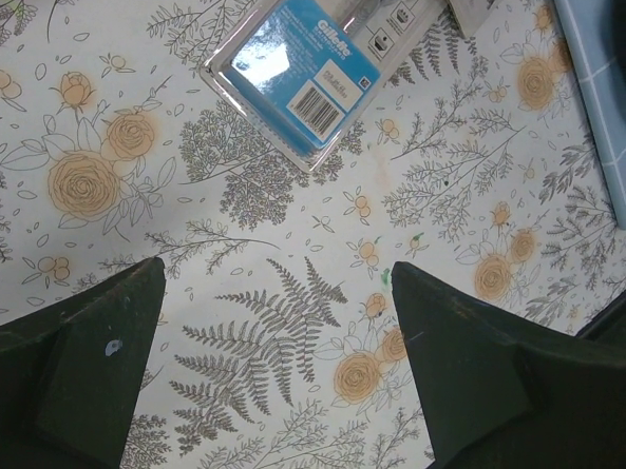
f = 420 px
Swinging the camera right or left would put the floral cloth @ column 100, row 160 farther from the centre of view. Which is it? Format: JSON

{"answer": "right"}

If air were blown at the floral cloth @ column 100, row 160 from the photo's middle outward, which way would the floral cloth @ column 100, row 160 be pushed, left or right? Format: JSON

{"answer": "left"}

